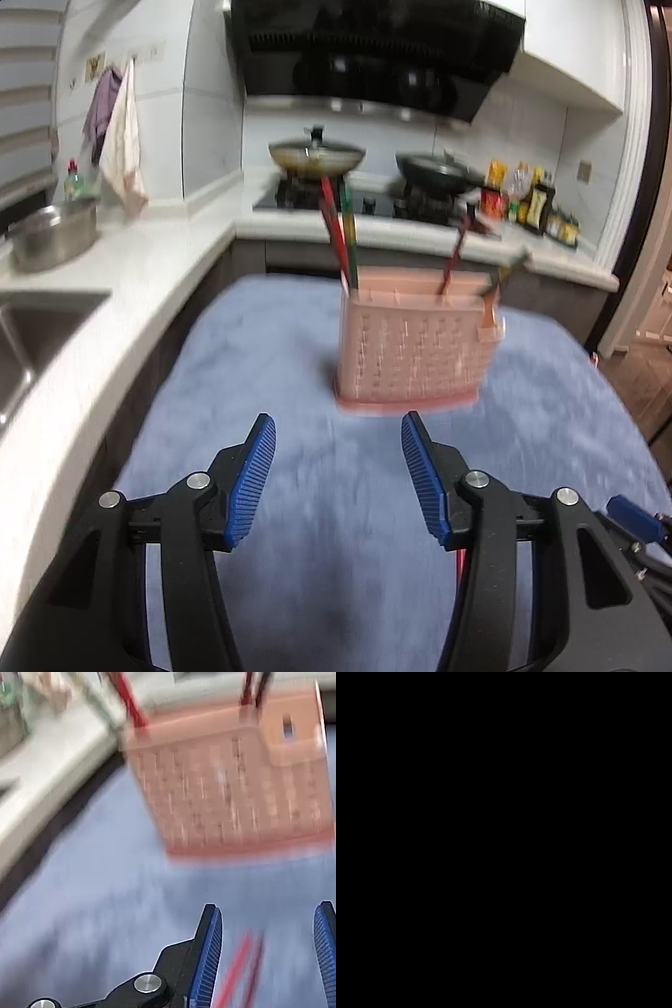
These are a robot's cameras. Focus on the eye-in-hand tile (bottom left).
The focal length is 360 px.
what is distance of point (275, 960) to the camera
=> 0.252 meters.
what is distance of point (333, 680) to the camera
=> 0.651 meters.
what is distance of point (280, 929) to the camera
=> 0.271 meters.
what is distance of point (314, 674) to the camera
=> 0.660 meters.
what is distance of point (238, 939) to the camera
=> 0.280 meters.
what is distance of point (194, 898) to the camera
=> 0.336 meters.
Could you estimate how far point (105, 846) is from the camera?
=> 0.466 meters.
